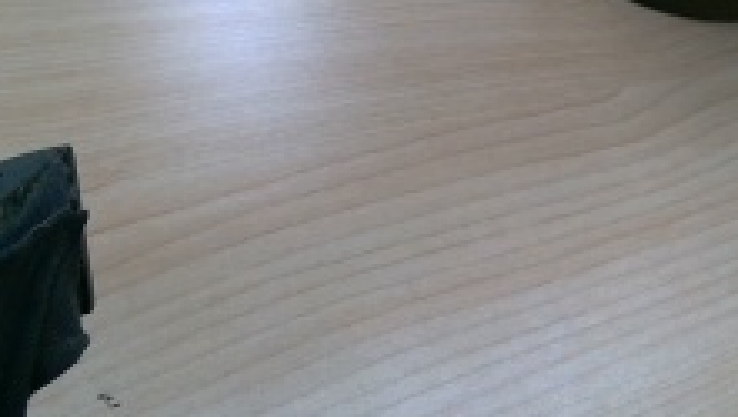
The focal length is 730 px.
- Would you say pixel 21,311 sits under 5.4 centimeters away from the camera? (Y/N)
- N.
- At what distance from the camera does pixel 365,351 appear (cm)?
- 16.0 centimeters.
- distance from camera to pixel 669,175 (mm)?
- 212 millimeters.
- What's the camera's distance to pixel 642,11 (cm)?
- 27.4 centimeters.
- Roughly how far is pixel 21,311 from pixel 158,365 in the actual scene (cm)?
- 7.8 centimeters.
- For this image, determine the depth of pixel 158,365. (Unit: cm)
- 15.1 centimeters.
